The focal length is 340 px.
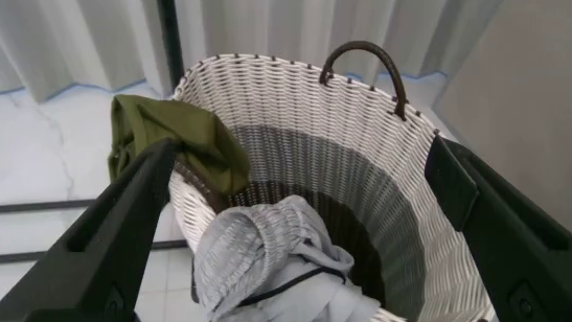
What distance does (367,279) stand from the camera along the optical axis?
25.05 inches

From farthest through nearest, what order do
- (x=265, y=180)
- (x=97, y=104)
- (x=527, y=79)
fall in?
(x=97, y=104) > (x=527, y=79) > (x=265, y=180)

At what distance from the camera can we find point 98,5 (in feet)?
3.281

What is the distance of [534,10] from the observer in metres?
0.890

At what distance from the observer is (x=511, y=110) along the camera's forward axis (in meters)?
0.953

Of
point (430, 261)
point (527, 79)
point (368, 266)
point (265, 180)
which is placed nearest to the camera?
point (430, 261)

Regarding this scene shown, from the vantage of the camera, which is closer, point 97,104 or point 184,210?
point 184,210

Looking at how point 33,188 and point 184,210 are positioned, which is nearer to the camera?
point 184,210

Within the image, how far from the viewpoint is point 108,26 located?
3.456 feet

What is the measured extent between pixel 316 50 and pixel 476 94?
545mm

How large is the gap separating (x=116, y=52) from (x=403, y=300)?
1.126m

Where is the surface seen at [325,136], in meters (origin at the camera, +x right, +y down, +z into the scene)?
(0.072, -0.046, 0.620)

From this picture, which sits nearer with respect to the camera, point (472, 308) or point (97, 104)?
point (472, 308)

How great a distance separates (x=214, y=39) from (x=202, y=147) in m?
0.829

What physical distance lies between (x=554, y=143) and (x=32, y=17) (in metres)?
1.516

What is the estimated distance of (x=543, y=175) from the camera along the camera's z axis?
873mm

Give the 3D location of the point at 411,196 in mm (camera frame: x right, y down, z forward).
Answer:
(187, 52, 510)

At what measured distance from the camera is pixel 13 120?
101.6 cm

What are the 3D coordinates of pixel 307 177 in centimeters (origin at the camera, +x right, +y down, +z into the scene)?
(4.5, 3.3, 70.8)

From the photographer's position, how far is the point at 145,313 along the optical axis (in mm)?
691

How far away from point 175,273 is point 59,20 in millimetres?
895

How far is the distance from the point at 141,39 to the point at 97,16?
0.459ft

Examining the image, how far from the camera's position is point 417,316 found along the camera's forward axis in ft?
1.462
